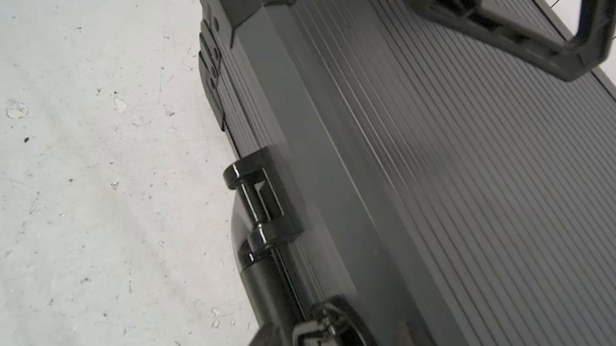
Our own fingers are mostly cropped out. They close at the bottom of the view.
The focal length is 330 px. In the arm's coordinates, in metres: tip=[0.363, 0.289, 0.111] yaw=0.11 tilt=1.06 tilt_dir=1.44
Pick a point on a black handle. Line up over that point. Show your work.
Black handle: pixel (266, 280)
Where the gripper would land: (357, 342)
Gap right in the picture: about -0.016 m
Gap up in the picture: about 0.025 m
Picture right, in the arm's axes = (cos(yaw), sin(yaw)) = (cos(0.11), sin(0.11)) = (0.994, 0.110)
Picture up, in the arm's axes = (-sin(yaw), cos(yaw)) = (-0.110, 0.994)
Move = gap right * picture right + gap up * picture up = -0.016 * (0.994, 0.110) + 0.025 * (-0.110, 0.994) = (-0.019, 0.023) m
Goal = tip + move = (0.363, 0.289) + (-0.019, 0.023) = (0.344, 0.312) m
Length of the move = sqrt((-0.019)^2 + 0.023^2) = 0.030 m
Already lined up (within 0.02 m)? 0.030 >= 0.02, so no
